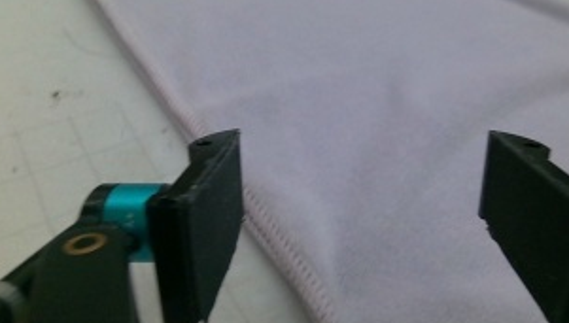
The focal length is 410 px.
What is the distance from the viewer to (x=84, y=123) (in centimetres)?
18.2

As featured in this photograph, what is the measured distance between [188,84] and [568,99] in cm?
23.2

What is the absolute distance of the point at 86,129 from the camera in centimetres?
18.0

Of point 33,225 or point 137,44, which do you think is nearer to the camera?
point 33,225

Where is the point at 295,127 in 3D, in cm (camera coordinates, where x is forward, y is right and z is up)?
(19.6, 0.6, 1.6)

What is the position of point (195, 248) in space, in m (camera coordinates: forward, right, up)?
(0.073, -0.015, -0.015)

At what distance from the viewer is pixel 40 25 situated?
0.738 ft

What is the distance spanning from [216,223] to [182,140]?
106 mm

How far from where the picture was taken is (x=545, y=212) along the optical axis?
0.075 metres

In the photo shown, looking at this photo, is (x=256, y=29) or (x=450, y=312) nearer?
(x=450, y=312)

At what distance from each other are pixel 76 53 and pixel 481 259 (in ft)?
0.694

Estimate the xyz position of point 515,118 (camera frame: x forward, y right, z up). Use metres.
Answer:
(0.223, 0.133, 0.025)

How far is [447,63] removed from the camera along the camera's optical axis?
253 millimetres

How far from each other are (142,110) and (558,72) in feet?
0.876

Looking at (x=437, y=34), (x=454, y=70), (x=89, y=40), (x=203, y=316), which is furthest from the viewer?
(x=437, y=34)

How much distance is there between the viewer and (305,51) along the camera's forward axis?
0.239m

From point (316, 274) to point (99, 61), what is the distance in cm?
15.1

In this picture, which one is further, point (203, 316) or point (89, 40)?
point (89, 40)

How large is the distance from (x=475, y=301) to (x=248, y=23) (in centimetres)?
19.6

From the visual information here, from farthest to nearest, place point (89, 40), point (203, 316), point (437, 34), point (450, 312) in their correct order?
point (437, 34) → point (89, 40) → point (450, 312) → point (203, 316)

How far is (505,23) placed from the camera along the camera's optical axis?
306 millimetres

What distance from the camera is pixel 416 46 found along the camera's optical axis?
262mm

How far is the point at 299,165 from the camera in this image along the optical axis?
18.0 cm
